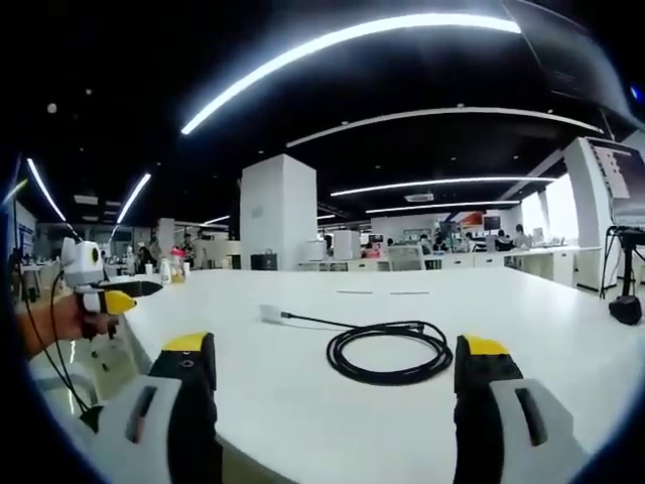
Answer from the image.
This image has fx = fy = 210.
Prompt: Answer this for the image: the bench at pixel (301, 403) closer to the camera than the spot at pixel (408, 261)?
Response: Yes

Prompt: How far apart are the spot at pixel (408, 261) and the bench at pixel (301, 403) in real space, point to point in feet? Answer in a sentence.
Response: Taking depth into account, the spot at pixel (408, 261) and the bench at pixel (301, 403) are 7.3 feet apart.

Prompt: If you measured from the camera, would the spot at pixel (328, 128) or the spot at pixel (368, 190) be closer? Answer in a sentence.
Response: Measured from the camera, the closer of the spot at pixel (328, 128) and the spot at pixel (368, 190) is the spot at pixel (328, 128).

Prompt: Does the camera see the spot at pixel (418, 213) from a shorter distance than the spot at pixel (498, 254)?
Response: No

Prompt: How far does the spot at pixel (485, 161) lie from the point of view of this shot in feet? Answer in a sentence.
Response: Relative to the camera, the spot at pixel (485, 161) sits at a depth of 11.5 feet.

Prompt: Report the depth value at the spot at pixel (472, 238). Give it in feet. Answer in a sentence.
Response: Measured from the camera, the spot at pixel (472, 238) is 16.9 feet away.

